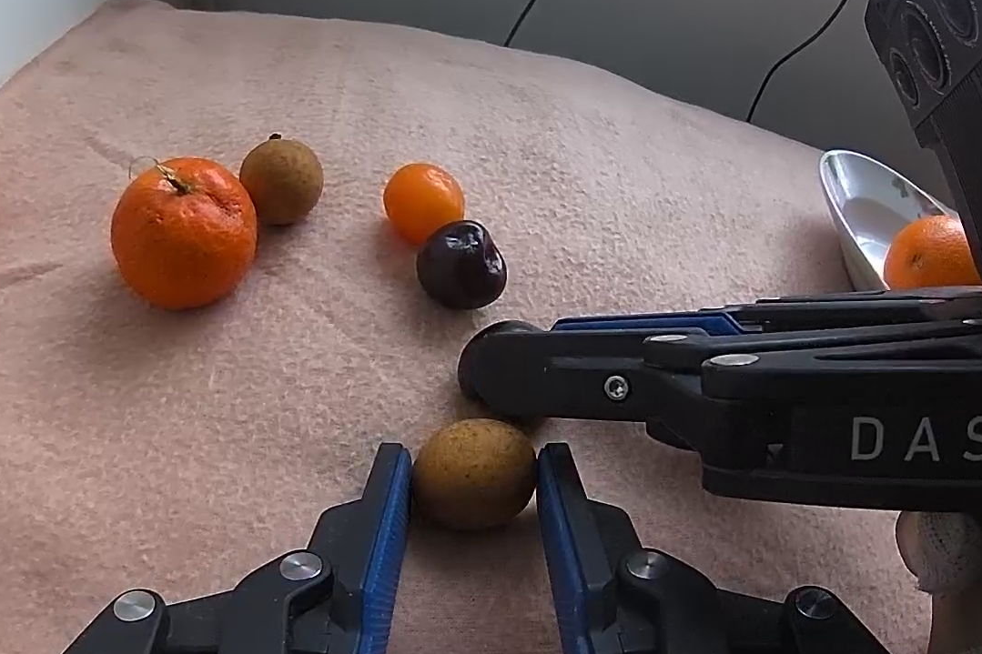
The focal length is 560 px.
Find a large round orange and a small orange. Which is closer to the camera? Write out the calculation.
Large round orange: at (184, 222), depth ~ 12.3 cm
Small orange: at (421, 194), depth ~ 16.3 cm
Depths: 12.3 < 16.3
Answer: large round orange
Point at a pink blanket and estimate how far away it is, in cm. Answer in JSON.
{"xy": [12, 444], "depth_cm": 9.9}
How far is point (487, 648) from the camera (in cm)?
10.1
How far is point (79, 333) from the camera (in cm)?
12.4
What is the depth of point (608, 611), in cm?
7.3
